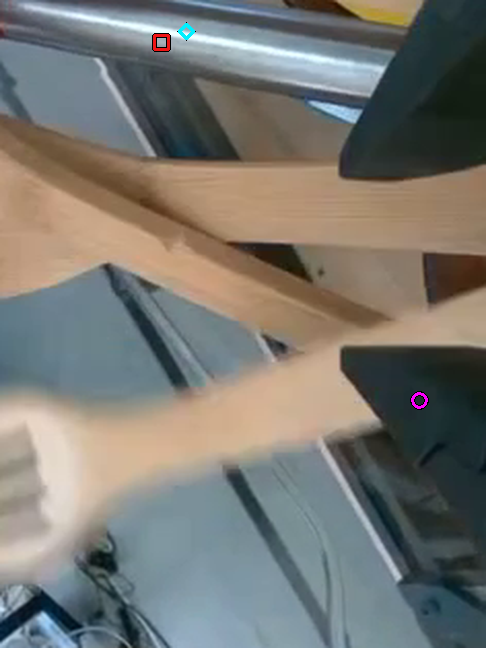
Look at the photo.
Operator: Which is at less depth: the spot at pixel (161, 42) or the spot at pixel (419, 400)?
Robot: the spot at pixel (419, 400)
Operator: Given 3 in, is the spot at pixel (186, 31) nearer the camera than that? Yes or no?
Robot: no
